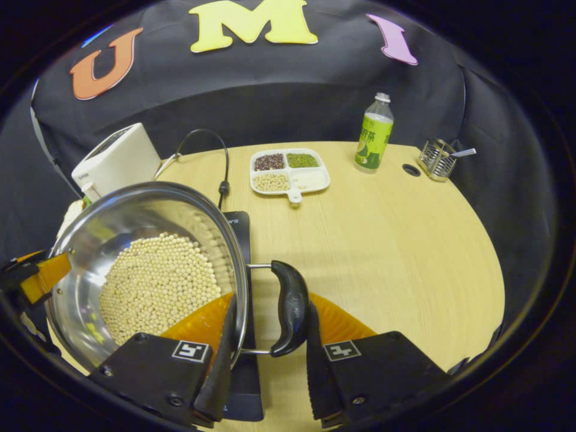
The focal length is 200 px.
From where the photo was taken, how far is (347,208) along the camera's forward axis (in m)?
0.347

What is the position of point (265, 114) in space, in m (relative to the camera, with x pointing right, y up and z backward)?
(-0.057, 0.341, -0.494)

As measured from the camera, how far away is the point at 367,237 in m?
0.305

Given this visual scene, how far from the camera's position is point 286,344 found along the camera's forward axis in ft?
0.299

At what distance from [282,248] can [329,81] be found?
549mm

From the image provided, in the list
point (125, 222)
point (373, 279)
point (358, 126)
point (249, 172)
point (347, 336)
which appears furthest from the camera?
point (358, 126)

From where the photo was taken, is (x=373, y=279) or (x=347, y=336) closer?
(x=347, y=336)

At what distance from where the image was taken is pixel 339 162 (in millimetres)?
443

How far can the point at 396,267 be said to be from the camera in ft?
0.874

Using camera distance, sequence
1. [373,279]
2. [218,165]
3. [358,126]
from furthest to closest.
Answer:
[358,126] > [218,165] > [373,279]

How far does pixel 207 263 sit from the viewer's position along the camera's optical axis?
193mm

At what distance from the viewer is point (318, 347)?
2.77 inches

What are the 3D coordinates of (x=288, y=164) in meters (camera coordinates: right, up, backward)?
(0.002, 0.126, -0.406)

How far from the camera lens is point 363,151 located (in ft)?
1.257

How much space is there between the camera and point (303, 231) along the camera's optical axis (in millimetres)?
313

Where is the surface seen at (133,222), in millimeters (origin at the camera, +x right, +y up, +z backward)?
(-206, -8, -198)

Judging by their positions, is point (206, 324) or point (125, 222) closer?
point (206, 324)

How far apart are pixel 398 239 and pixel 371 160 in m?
0.204

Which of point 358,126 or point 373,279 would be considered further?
point 358,126

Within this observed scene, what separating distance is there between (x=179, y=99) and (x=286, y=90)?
0.307 metres

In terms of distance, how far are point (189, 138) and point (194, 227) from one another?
0.428 m

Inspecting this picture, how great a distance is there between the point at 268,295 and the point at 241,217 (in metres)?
0.141

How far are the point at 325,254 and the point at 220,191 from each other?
0.228 m
